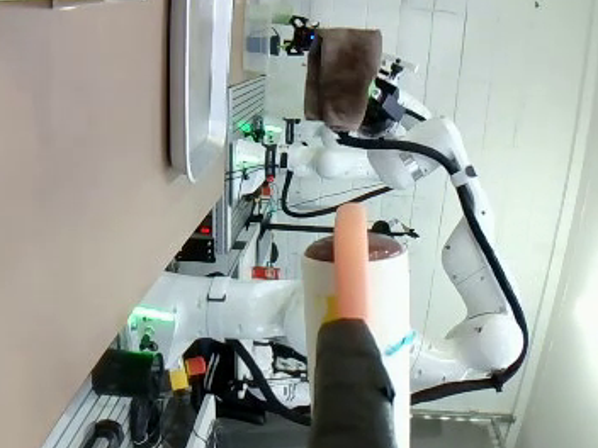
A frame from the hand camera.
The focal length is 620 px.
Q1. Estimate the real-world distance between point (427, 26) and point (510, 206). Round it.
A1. 127 cm

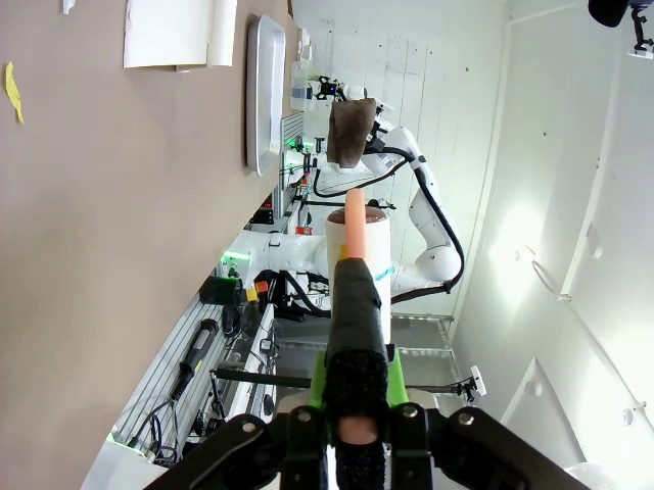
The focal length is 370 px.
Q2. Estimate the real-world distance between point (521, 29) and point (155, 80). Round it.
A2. 375 cm

